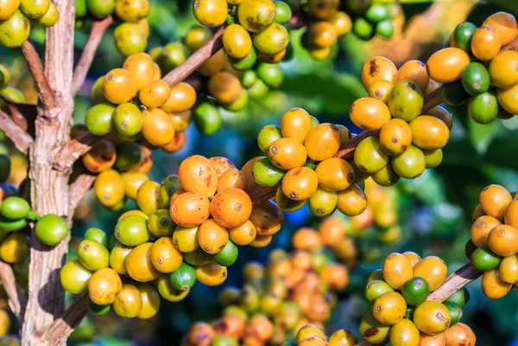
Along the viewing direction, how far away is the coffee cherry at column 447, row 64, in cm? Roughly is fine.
33 cm or so.

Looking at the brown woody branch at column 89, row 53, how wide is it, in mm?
I'd put it at 6 mm.

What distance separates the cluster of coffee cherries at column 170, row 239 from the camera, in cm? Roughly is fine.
About 37 cm.

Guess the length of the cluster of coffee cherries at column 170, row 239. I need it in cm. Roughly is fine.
It comes to about 8 cm.

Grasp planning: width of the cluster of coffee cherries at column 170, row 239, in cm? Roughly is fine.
5 cm wide.

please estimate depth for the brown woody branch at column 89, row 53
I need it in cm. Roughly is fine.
The depth is 45 cm.

